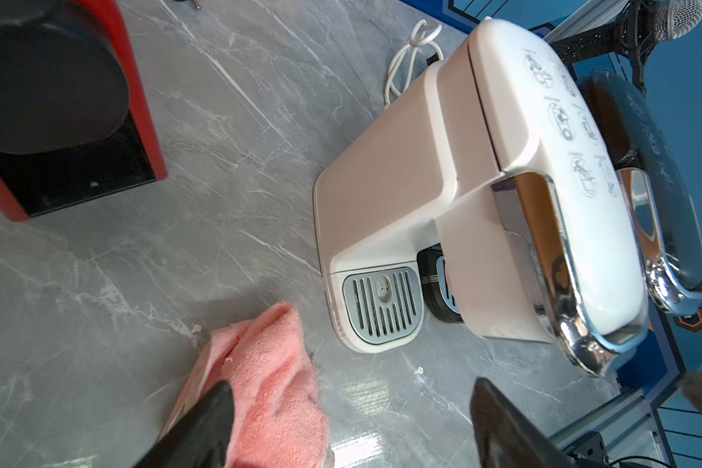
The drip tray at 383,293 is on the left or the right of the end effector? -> Right.
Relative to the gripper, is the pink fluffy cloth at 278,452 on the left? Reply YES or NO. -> YES.
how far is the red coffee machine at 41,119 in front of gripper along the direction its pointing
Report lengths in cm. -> Roughly 6.8 centimeters.
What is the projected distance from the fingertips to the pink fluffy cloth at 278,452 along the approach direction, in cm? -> Roughly 6.3 centimeters.
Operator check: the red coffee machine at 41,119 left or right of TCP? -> Left.
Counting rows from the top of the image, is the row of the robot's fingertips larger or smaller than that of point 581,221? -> Larger.
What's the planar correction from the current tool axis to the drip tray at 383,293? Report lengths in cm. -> Right: 3.4 centimeters, then down: 13.5 centimeters.
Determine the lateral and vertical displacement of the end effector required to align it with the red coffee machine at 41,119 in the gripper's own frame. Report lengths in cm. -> Left: 13.0 centimeters, then up: 6.8 centimeters.
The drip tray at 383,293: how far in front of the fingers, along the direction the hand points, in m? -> Roughly 0.214 meters.
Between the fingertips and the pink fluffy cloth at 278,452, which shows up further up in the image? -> The fingertips.
